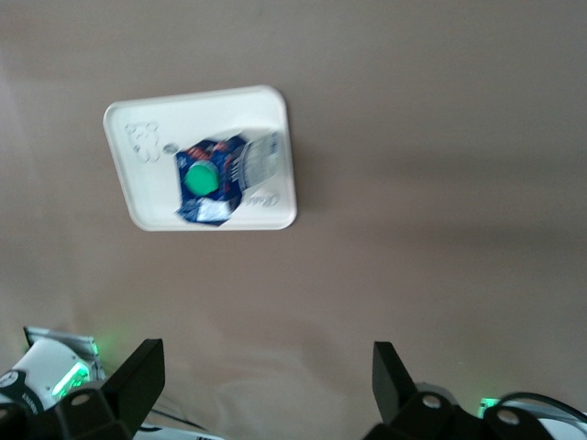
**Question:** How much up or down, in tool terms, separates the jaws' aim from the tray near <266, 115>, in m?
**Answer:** 0.174 m up

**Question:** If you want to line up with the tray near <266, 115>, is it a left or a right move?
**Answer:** left

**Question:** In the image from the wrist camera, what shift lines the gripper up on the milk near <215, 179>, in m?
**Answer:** 0.070 m left / 0.079 m up

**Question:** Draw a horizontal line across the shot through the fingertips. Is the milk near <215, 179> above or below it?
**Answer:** above

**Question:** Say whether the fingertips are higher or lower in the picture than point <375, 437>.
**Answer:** higher

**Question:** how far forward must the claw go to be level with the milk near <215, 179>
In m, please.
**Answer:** about 0.218 m

